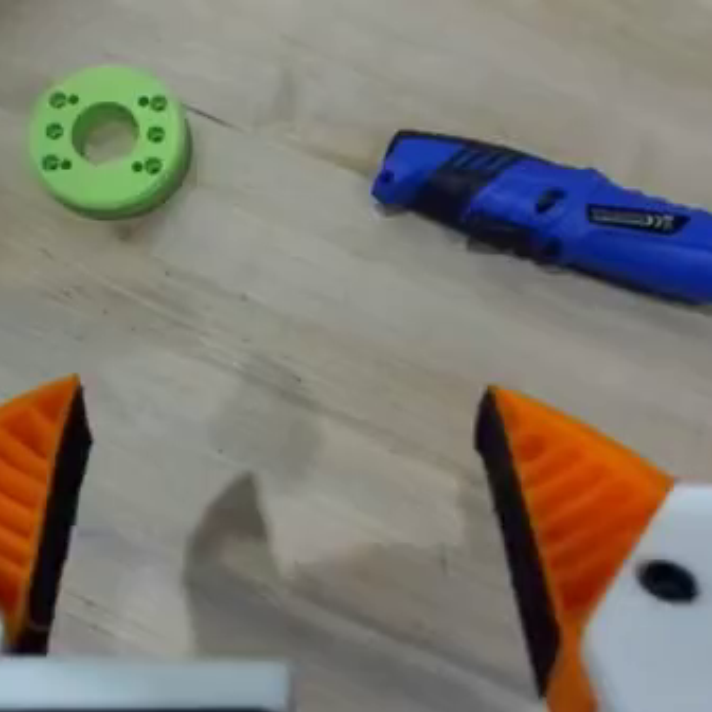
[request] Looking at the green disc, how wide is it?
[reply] About 89 mm
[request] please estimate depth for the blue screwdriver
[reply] About 397 mm
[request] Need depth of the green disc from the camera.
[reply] About 427 mm
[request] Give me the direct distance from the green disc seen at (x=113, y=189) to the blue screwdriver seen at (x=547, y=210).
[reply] About 231 mm
